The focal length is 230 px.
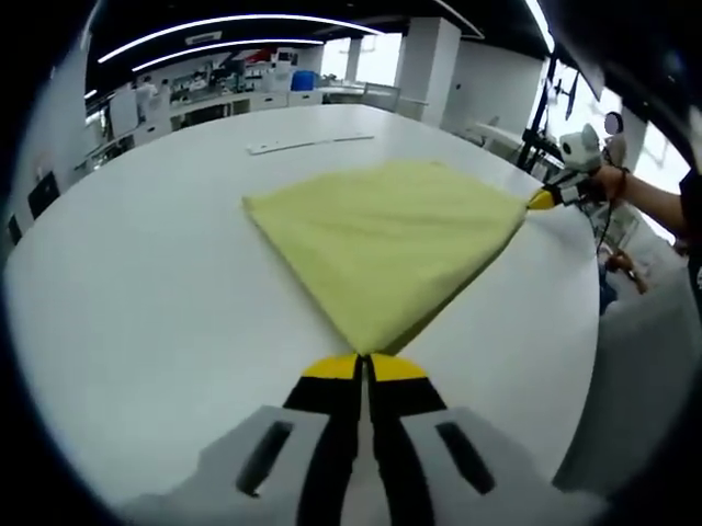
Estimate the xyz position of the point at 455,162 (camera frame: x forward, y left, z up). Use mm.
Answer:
(465, -215, 224)

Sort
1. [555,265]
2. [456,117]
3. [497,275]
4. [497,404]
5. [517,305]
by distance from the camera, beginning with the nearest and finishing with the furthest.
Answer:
[497,404]
[517,305]
[497,275]
[555,265]
[456,117]

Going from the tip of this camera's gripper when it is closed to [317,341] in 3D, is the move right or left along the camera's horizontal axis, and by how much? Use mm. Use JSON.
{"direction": "left", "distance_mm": 25}

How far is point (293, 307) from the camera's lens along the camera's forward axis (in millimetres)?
160

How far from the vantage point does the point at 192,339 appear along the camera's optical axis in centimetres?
12.5

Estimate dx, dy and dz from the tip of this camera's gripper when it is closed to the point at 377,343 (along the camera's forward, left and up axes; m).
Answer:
(0.012, -0.013, 0.001)

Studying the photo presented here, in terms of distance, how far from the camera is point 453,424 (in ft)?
0.19

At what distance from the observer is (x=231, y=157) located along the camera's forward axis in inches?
14.02

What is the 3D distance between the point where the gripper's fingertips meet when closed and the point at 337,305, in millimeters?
39

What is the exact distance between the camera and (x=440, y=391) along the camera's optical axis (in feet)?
0.41

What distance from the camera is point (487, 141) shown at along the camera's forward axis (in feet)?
6.57

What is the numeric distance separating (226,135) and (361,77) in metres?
5.91

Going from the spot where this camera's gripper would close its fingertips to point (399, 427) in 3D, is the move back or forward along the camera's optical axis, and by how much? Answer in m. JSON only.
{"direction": "back", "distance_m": 0.066}

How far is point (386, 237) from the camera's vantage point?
213 mm

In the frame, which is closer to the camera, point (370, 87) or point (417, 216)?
point (417, 216)

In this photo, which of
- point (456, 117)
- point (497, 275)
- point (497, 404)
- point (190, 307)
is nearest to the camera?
point (497, 404)

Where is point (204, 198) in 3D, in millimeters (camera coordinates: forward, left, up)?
(248, 204, 82)

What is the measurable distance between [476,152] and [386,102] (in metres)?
2.24

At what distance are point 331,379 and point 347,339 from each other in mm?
59

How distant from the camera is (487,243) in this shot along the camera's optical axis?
0.785ft

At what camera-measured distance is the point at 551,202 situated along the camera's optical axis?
27.5 cm

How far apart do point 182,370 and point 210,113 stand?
321.5 centimetres

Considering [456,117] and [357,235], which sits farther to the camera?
[456,117]

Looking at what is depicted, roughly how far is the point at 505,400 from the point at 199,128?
0.98 metres

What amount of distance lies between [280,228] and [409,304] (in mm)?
137

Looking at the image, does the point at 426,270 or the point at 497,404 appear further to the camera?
the point at 426,270

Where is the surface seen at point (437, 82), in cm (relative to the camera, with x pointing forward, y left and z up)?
(303.0, -133.2, 312.9)
